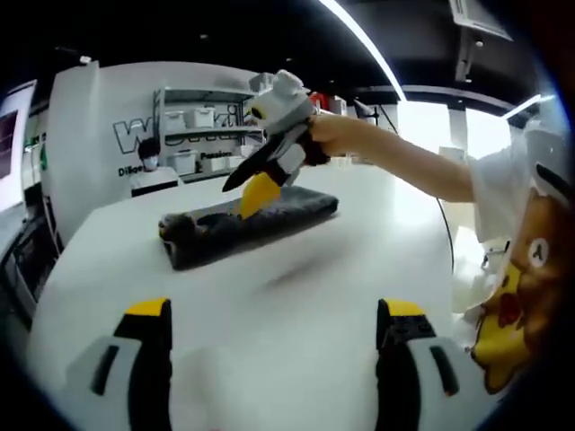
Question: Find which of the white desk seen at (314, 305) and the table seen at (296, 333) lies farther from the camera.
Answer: the white desk

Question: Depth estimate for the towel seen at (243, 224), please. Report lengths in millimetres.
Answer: roughly 288 millimetres

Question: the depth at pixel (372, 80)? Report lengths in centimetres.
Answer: roughly 378.8 centimetres

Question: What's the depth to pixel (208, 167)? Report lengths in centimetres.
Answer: roughly 221.3 centimetres

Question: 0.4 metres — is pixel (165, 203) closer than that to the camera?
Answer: no

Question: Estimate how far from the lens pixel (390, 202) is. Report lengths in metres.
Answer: roughly 0.518 metres

